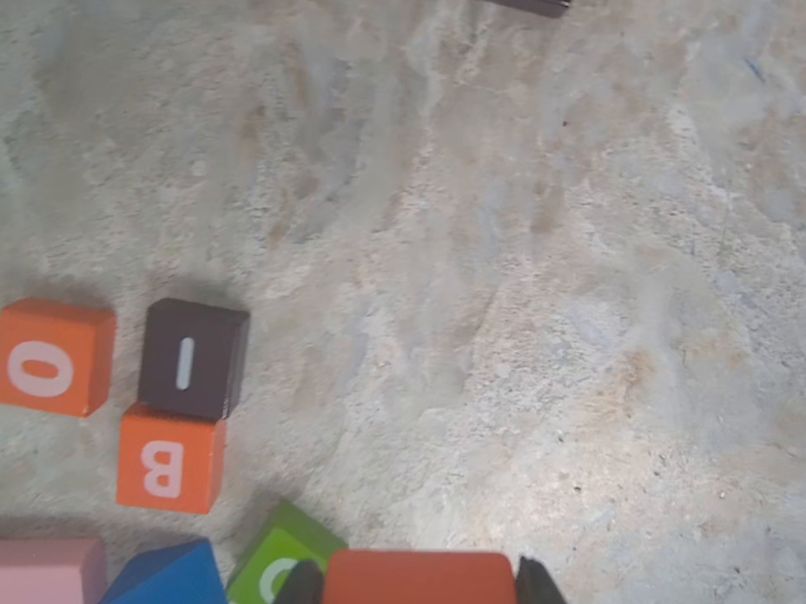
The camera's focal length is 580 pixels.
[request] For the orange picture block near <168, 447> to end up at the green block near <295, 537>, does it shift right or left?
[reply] right
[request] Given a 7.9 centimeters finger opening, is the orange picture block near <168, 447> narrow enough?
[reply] yes
